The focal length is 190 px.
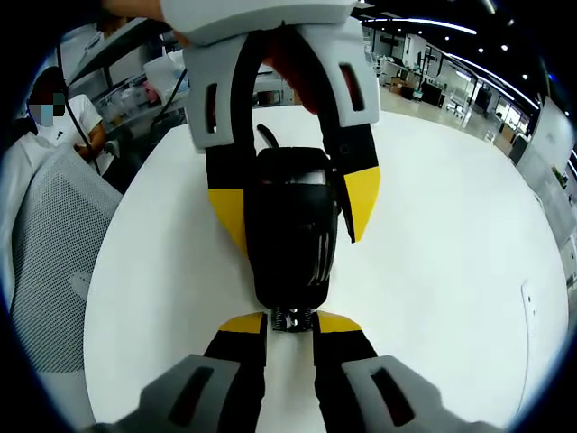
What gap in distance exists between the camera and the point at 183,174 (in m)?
0.224

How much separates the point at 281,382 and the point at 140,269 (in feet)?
0.544

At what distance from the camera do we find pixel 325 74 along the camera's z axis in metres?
0.070

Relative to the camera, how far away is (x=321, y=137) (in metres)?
0.265

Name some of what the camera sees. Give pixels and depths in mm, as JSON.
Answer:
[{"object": "case", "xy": [292, 220], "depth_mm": 81}]

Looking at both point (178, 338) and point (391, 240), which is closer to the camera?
point (178, 338)

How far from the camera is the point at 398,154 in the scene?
0.245 metres

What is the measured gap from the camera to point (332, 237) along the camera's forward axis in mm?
85

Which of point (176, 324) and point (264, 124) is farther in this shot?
point (264, 124)

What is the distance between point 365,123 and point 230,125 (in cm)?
6.7

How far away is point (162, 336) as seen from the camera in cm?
10.9

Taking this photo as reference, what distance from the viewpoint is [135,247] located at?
15.8cm

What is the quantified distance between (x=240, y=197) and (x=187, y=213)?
122mm

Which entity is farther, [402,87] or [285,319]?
[402,87]

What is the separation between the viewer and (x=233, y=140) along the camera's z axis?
0.278 feet

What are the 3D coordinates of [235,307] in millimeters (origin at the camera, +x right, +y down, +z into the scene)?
(-42, 63, 129)

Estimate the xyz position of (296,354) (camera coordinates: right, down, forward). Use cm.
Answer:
(0.3, 9.1, 10.9)

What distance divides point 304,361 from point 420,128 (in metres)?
0.471
